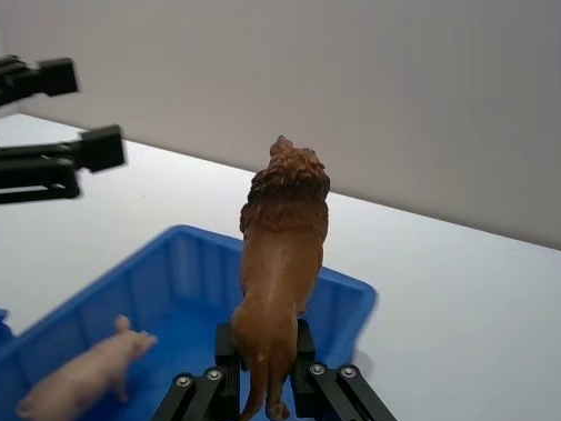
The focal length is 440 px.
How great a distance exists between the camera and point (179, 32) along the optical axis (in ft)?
1.911

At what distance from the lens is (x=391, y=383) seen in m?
0.327

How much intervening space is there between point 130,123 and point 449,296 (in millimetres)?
536

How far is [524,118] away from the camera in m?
0.452

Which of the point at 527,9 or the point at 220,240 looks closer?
the point at 220,240

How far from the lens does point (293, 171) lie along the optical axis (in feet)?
0.510

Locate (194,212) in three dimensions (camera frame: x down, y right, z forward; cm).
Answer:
(0.3, -10.4, 52.5)

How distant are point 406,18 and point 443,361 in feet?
1.098

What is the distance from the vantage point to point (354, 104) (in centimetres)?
52.3

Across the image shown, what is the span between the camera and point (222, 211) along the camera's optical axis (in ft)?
1.735

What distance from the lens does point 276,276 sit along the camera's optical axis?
0.146 metres

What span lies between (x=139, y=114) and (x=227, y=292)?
0.425 metres

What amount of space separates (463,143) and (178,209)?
0.334 metres

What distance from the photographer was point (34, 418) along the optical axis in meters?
0.228

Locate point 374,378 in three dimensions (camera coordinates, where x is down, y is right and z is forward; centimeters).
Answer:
(12.6, 7.0, 32.9)

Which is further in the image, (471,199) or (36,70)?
(471,199)

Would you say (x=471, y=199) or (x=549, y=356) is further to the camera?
(x=471, y=199)

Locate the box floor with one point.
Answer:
(161, 383)
